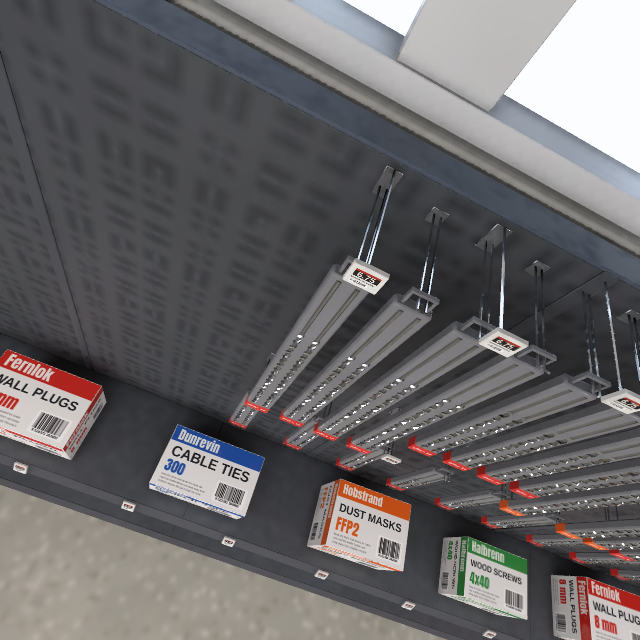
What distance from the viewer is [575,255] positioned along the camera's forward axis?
637 mm

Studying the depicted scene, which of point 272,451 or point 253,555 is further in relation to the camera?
point 253,555

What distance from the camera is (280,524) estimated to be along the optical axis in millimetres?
1692

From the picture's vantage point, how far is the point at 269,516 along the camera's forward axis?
1692mm

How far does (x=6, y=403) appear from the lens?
1.39 metres

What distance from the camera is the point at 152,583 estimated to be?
199.3 centimetres

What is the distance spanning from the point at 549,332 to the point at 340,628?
83.71 inches

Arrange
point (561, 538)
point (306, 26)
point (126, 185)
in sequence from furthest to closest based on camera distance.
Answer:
point (561, 538), point (126, 185), point (306, 26)

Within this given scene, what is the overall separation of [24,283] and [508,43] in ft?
4.45

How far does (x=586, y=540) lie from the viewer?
46.72 inches

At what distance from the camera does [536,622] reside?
1869 mm

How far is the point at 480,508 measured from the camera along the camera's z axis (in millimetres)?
1806

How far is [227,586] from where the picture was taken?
2090mm

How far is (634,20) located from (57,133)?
89.8 cm

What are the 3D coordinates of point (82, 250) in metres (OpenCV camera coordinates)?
(-0.577, -0.169, 1.013)

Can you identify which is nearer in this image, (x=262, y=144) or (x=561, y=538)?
(x=262, y=144)

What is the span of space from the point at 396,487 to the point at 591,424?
919mm

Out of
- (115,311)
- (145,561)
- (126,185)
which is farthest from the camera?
(145,561)

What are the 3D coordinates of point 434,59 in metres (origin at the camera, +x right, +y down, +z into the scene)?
(0.161, -0.366, 0.587)

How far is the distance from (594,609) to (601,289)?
1.83 metres

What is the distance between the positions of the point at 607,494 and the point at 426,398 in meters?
0.48

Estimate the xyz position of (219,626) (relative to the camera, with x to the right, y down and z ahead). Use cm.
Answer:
(-48.3, 147.2, 200.5)

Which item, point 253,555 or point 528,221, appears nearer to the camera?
point 528,221
